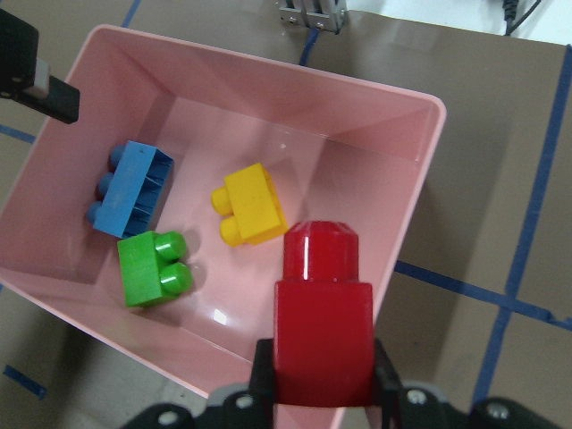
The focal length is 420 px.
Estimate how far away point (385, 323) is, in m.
0.350
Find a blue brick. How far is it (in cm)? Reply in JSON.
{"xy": [131, 191], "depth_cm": 40.6}
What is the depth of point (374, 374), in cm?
13.2
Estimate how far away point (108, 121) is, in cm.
42.4
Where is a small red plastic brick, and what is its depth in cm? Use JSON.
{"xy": [323, 301], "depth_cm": 13.2}
